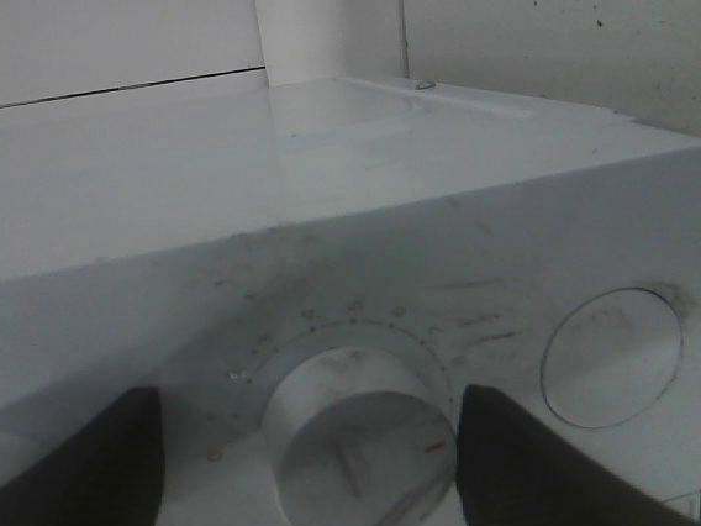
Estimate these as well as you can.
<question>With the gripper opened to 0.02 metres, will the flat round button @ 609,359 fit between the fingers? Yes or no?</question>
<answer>No</answer>
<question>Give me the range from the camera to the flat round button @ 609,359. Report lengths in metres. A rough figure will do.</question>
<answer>Roughly 0.14 metres</answer>
